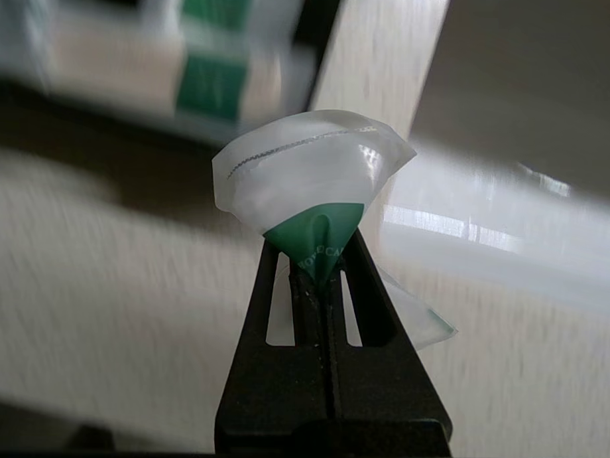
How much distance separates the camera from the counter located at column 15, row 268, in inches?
8.2 inches
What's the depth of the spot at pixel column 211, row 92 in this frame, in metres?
0.170 metres
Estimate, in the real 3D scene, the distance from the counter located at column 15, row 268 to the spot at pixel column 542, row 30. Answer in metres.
0.388 metres
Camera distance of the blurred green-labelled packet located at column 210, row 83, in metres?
0.170 metres
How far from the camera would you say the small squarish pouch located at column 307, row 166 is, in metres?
0.112 metres
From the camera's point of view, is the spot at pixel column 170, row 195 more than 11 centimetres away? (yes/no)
yes
